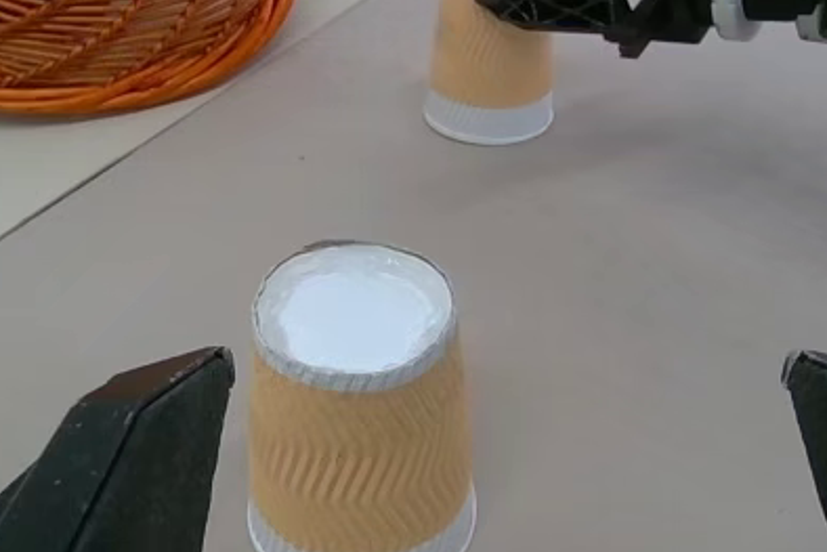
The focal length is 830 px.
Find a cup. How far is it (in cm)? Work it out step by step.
Pixel: (362, 511)
Edges: (250, 423), (469, 423)
Span in pixels = 469 - 250 = 219 px
True span ≈ 5.7 cm
Distance from the camera = focal length · true span / span in pixels = 830 · 5.7 / 219 = 21.6 cm
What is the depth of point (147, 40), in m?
0.424
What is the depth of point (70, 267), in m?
0.337
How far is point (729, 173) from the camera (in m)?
0.401
